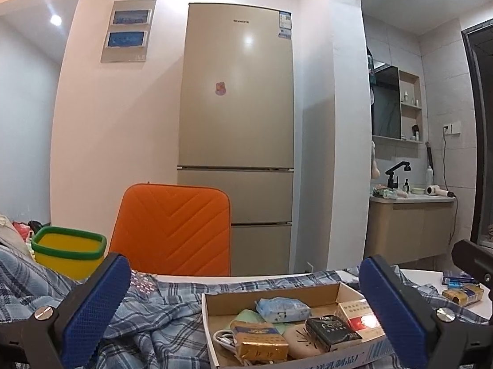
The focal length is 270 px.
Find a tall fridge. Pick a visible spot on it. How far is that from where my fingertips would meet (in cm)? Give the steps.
Where the fingertips would meet: pixel (242, 247), depth ~ 13.1 cm
Tall fridge: pixel (237, 71), depth ~ 117.8 cm
Forward = object depth - fingertip depth = 117.8 - 13.1 = 104.7 cm
Right of the fingertips ~ -2.1 cm
Down from the fingertips ~ -51.0 cm
Total distance = sqrt(forward**2 + right**2 + down**2) = sqrt(104.7**2 + (-2.1)**2 + (-51.0)**2) = 116.5 cm
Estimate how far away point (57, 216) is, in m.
1.524
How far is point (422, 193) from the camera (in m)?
1.811
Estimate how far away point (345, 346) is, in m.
0.252
